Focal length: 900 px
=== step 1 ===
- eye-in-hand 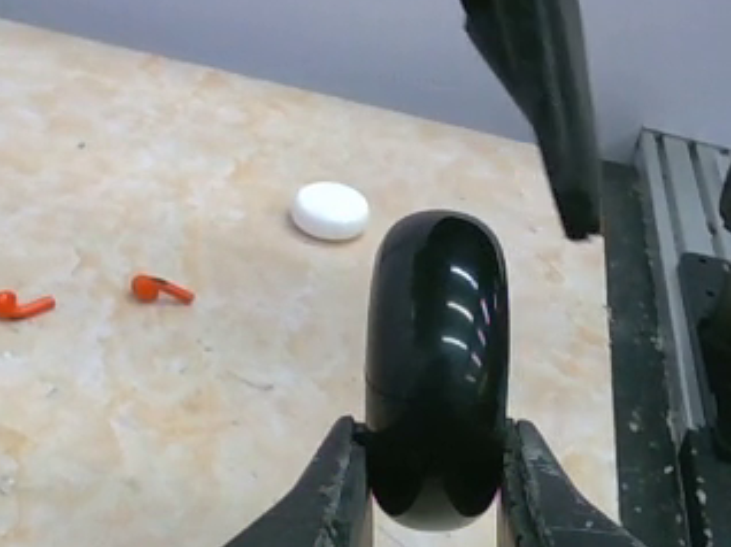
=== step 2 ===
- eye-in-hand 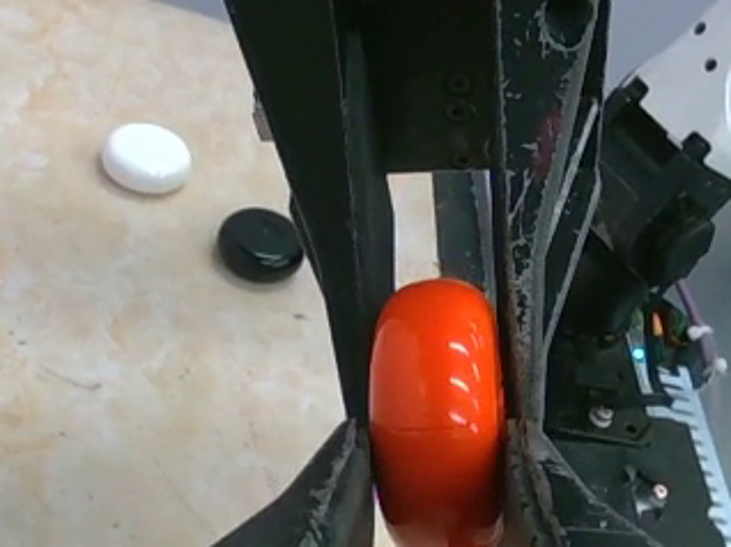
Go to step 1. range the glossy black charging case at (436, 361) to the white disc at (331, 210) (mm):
446
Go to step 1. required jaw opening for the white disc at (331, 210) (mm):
48
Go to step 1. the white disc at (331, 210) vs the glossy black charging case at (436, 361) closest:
glossy black charging case
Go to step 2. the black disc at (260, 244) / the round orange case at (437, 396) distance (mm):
374
